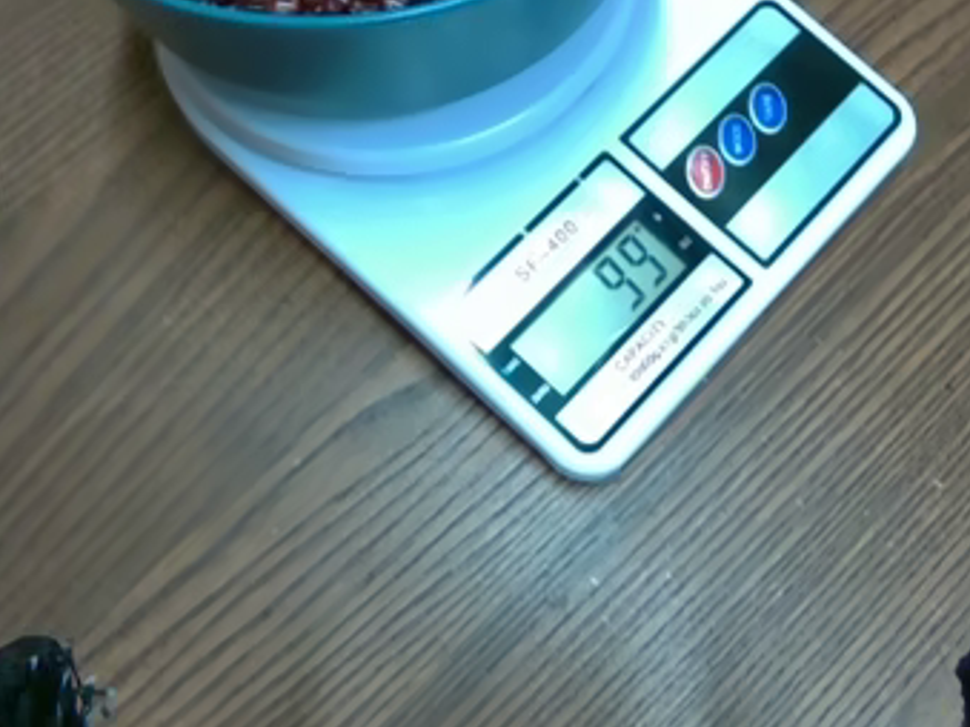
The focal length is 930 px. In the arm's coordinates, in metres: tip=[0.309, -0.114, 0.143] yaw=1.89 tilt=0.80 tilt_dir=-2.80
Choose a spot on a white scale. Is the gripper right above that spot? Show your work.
White scale: pixel (576, 218)
Spot straight below the gripper: (542, 693)
Offset right in the picture ≈ 0.009 m
Offset up in the picture ≈ 0.125 m
Picture right, in the arm's axes = (cos(yaw), sin(yaw)) = (cos(1.89), sin(1.89)) = (-0.314, 0.949)
Picture up, in the arm's axes = (-sin(yaw), cos(yaw)) = (-0.949, -0.314)
Move = offset right × picture right + offset up × picture up = 0.009 × (-0.314, 0.949) + 0.125 × (-0.949, -0.314) = (-0.121, -0.031) m
Target = tip + move = (0.309, -0.114) + (-0.121, -0.031) = (0.188, -0.145) m
Distance to move = √((-0.121)² + (-0.031)²) = 0.125 m
Lined up (within 0.02 m)? 0.125 ≥ 0.02, so no
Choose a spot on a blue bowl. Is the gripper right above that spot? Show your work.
Blue bowl: pixel (361, 64)
Spot straight below the gripper: (542, 693)
Offset right in the picture ≈ -0.038 m
Offset up in the picture ≈ 0.126 m
Picture right, in the arm's axes = (cos(yaw), sin(yaw)) = (cos(1.89), sin(1.89)) = (-0.314, 0.949)
Picture up, in the arm's axes = (-sin(yaw), cos(yaw)) = (-0.949, -0.314)
Move = offset right × picture right + offset up × picture up = -0.038 × (-0.314, 0.949) + 0.126 × (-0.949, -0.314) = (-0.108, -0.076) m
Target = tip + move = (0.309, -0.114) + (-0.108, -0.076) = (0.201, -0.190) m
Distance to move = √((-0.108)² + (-0.076)²) = 0.132 m
Lined up (within 0.02 m)? 0.132 ≥ 0.02, so no
